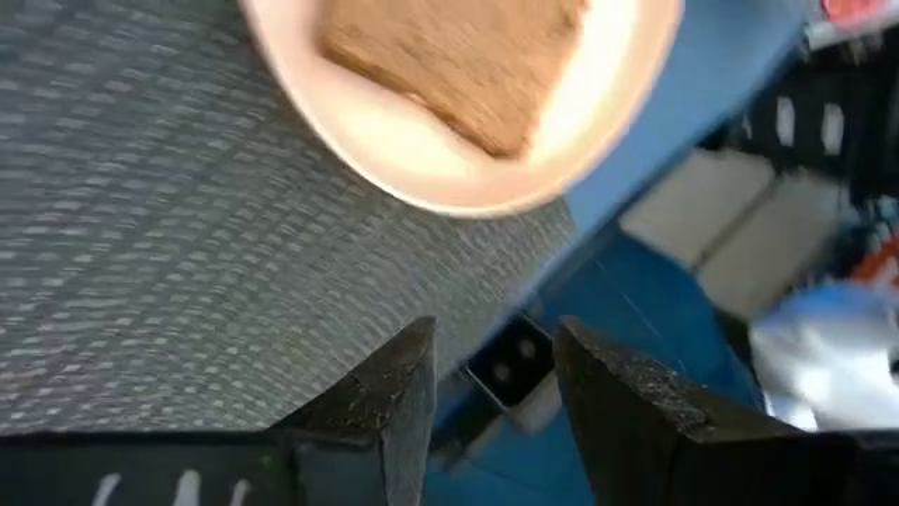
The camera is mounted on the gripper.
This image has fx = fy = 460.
Gripper should approach the plate at (391, 141). Up or down in the image? up
To land on the brown toast slice at (472, 55), should the plate at (391, 141) move up or down on screen? up
Are the jaws located left of the plate at (391, 141) in this frame? Reply YES or NO. NO
